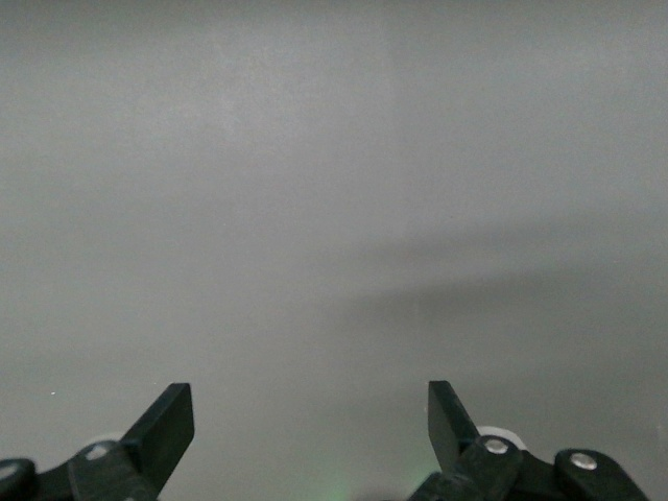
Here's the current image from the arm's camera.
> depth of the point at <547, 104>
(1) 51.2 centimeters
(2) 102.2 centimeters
(1) 51.2 centimeters
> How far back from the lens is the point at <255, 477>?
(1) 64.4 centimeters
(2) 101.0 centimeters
(1) 64.4 centimeters
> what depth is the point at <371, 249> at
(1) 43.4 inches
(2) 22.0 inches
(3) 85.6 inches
(2) 22.0 inches
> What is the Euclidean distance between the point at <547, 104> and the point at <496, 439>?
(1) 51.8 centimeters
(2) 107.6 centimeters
(1) 51.8 centimeters
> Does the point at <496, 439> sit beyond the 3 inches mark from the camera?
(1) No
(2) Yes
(2) Yes
